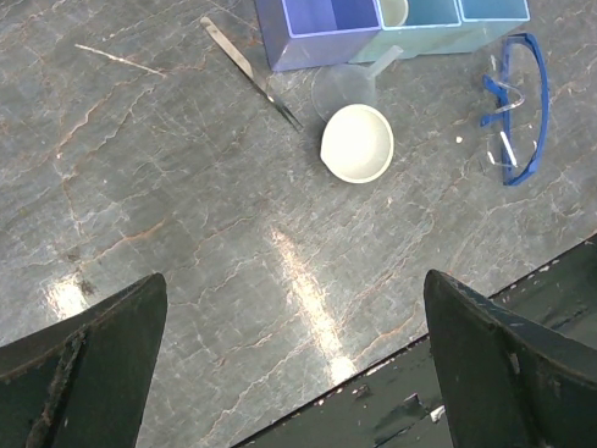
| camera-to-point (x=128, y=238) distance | 36 cm |
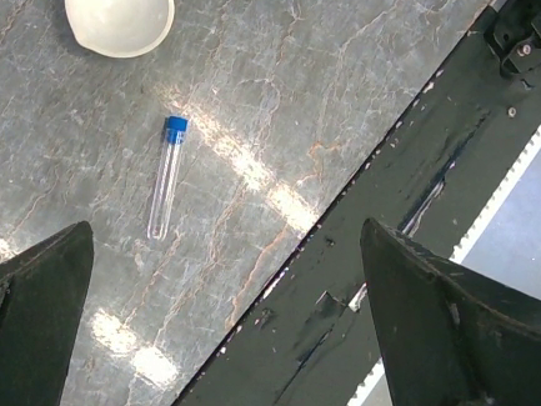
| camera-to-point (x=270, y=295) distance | 37 cm |
